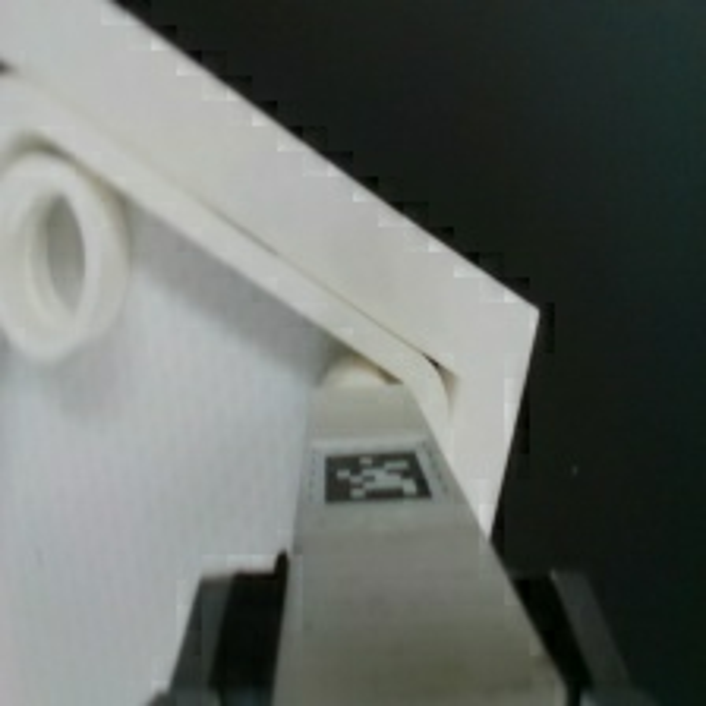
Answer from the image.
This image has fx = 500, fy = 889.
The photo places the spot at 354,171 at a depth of 0.183 meters.
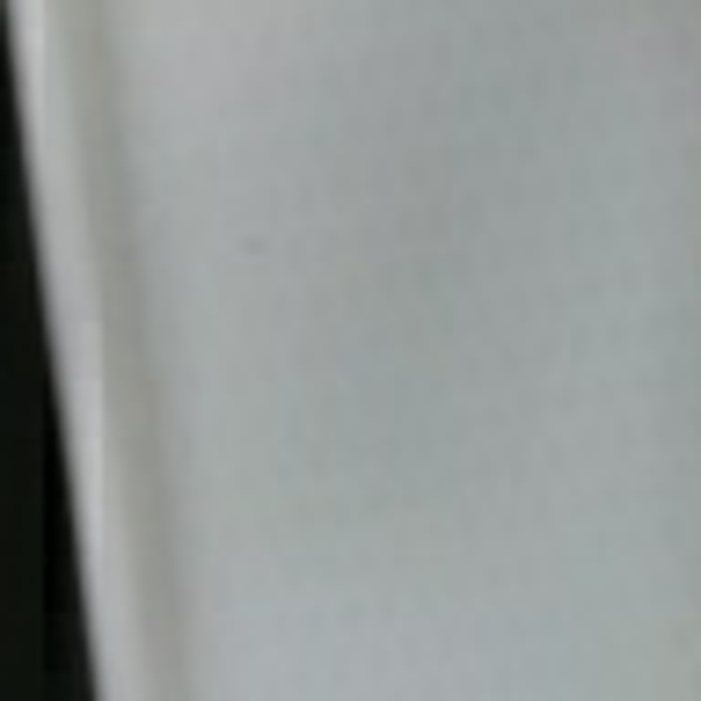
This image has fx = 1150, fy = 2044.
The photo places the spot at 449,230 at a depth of 0.210 meters.
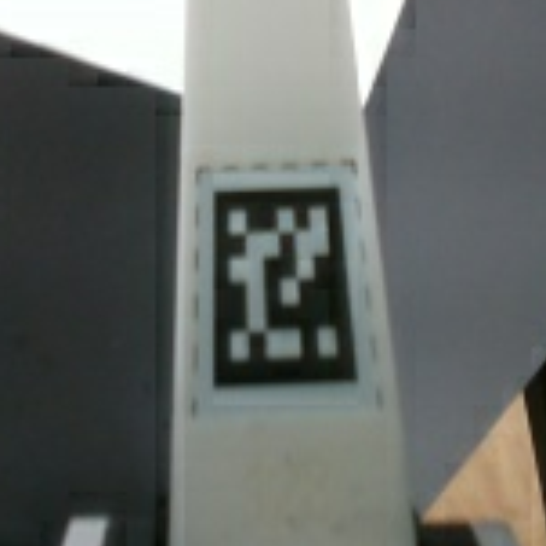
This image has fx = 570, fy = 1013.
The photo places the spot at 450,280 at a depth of 0.278 meters.
